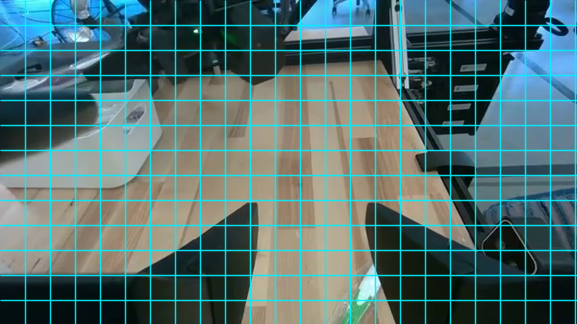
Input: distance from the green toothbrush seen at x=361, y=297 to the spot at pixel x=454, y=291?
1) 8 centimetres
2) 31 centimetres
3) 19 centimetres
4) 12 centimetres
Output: 3)
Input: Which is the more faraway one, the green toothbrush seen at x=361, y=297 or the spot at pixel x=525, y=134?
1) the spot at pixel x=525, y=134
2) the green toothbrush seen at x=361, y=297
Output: 1)
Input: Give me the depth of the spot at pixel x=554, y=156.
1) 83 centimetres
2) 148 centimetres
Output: 2)
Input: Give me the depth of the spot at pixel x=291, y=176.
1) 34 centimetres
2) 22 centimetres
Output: 1)
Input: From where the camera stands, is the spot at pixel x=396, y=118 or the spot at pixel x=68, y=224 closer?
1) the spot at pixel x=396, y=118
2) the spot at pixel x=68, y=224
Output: 2)
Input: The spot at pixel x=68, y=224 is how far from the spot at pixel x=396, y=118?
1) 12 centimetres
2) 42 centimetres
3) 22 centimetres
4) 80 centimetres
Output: 2)
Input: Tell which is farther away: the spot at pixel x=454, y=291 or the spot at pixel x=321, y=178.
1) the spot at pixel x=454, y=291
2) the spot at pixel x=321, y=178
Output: 2)
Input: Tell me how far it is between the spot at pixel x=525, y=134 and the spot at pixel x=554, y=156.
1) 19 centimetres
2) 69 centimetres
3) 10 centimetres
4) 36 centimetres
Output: 1)
